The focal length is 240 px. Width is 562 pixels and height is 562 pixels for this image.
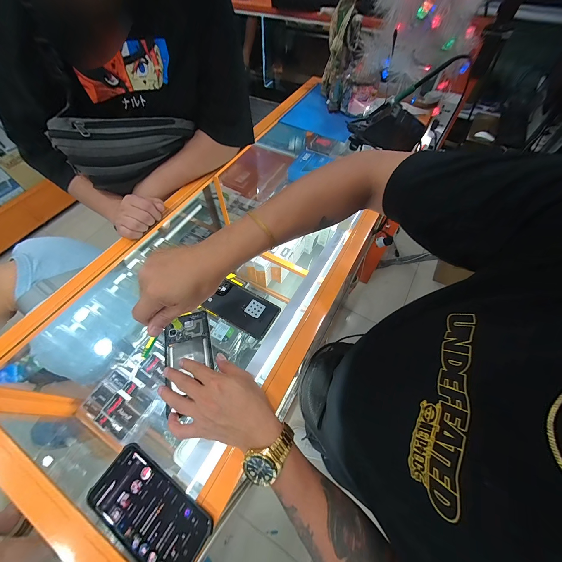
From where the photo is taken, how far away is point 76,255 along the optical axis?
2.223ft

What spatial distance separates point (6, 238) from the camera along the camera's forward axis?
1.768m

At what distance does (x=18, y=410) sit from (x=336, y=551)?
0.586 metres

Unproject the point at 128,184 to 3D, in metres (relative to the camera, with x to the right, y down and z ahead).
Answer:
(-0.349, -0.222, 0.559)

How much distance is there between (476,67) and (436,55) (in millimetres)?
191

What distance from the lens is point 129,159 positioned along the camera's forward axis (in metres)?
0.529

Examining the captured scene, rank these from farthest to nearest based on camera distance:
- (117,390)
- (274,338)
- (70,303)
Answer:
(117,390), (70,303), (274,338)

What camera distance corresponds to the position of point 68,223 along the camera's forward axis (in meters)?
2.019

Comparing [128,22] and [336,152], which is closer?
[128,22]

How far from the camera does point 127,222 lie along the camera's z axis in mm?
499

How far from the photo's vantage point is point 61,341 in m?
0.640

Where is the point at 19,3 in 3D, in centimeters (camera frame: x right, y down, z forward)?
(-43.4, -46.1, 40.5)

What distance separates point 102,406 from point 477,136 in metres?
2.368

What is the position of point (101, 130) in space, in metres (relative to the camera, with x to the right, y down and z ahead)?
(-0.364, -0.305, 0.494)

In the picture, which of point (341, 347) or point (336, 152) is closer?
point (341, 347)

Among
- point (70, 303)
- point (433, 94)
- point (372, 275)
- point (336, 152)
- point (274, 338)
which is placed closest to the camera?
point (274, 338)

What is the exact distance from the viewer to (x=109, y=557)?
27.5cm

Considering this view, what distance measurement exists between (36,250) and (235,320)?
62.7 cm

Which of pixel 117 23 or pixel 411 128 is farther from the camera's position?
pixel 411 128

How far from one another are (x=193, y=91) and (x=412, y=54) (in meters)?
0.557

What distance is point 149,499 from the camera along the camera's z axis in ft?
0.964

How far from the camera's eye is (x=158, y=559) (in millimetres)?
266

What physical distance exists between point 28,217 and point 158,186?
2058 millimetres
